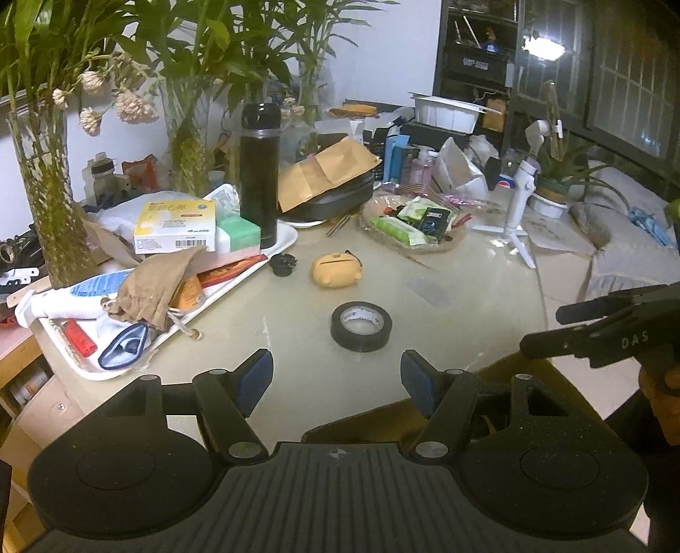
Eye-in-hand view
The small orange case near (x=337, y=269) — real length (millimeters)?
73 millimeters
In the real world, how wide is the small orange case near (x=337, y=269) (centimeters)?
5.0 centimeters
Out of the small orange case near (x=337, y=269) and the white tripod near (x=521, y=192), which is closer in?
the small orange case
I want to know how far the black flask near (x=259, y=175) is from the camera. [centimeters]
45.2 centimeters
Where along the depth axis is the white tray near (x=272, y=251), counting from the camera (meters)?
0.478 meters
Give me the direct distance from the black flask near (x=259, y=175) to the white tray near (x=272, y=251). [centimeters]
12.0 centimeters
